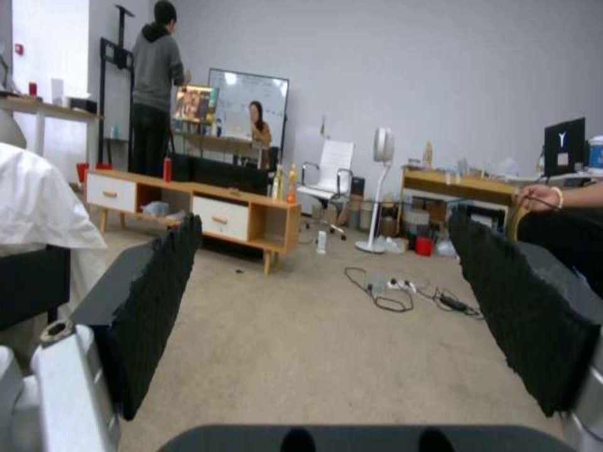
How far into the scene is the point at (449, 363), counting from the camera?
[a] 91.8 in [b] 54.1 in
[b]

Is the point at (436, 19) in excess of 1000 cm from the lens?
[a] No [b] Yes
[a]

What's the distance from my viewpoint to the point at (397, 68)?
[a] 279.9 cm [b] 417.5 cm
[b]

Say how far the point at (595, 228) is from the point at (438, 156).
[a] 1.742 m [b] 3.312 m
[b]

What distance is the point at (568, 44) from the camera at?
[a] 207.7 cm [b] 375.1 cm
[b]

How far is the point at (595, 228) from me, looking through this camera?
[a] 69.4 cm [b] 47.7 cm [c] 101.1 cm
[c]

